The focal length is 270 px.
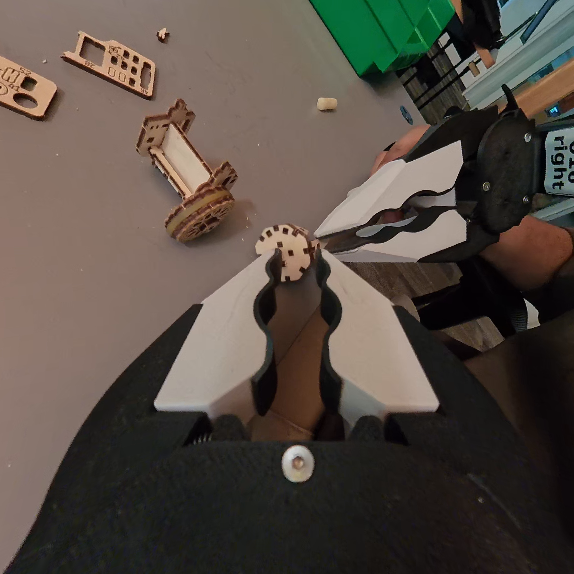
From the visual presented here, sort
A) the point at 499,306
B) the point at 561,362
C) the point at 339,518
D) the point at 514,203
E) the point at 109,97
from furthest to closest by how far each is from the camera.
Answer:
1. the point at 499,306
2. the point at 561,362
3. the point at 514,203
4. the point at 109,97
5. the point at 339,518

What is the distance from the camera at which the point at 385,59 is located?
1.040 feet

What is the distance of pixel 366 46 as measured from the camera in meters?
0.32

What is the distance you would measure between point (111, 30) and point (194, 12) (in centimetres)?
7.9

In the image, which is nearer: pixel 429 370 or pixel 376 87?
pixel 429 370

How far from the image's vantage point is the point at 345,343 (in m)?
0.08

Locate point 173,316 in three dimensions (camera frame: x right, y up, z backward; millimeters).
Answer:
(-51, -13, -130)

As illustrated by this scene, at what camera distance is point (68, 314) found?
0.11m

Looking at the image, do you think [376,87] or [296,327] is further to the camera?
[376,87]

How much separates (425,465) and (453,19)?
5.588ft

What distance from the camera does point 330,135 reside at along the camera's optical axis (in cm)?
26.1

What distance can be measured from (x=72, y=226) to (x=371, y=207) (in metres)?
0.14

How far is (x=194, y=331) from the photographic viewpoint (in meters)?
0.09

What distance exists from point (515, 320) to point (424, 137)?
311 mm

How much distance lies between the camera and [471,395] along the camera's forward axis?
0.213 ft

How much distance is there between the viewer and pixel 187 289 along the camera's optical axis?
5.42 inches

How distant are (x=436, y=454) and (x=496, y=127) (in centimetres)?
18.9

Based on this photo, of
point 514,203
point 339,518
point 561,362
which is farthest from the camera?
point 561,362

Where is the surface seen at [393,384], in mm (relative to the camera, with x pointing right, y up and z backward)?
(27, -24, -68)

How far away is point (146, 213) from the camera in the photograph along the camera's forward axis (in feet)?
0.45

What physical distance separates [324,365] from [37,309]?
4.11 inches

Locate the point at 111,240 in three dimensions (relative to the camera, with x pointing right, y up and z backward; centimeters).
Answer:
(-7.6, 2.1, -12.5)

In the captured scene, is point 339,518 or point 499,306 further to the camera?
point 499,306
